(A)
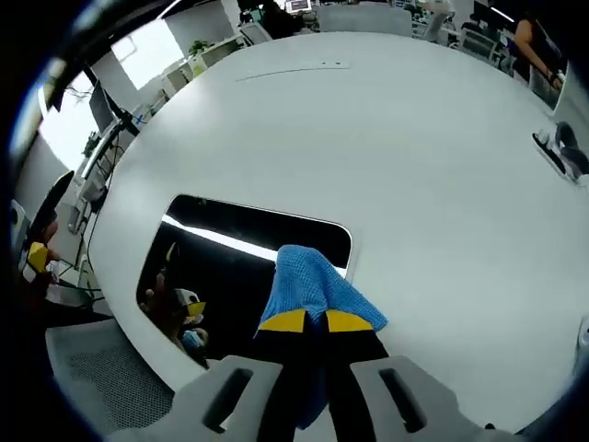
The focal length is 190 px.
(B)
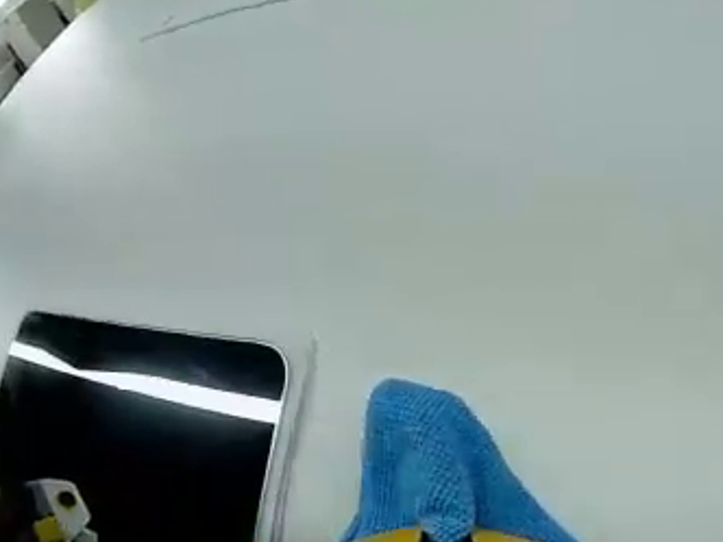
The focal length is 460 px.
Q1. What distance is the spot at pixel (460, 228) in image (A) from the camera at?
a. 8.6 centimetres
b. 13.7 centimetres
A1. b. 13.7 centimetres

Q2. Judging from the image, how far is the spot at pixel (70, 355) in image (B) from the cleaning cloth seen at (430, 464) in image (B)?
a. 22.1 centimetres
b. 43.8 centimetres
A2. a. 22.1 centimetres

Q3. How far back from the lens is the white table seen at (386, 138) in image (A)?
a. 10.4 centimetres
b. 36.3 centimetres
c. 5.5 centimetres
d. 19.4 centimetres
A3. d. 19.4 centimetres

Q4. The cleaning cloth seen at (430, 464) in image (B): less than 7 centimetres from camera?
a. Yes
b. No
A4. b. No

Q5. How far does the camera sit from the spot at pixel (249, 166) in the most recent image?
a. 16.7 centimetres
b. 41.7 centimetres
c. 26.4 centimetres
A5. c. 26.4 centimetres

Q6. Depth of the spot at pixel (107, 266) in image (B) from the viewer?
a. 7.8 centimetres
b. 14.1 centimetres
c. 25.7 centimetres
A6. c. 25.7 centimetres

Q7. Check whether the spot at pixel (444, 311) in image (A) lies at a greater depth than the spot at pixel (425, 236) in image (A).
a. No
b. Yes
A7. a. No

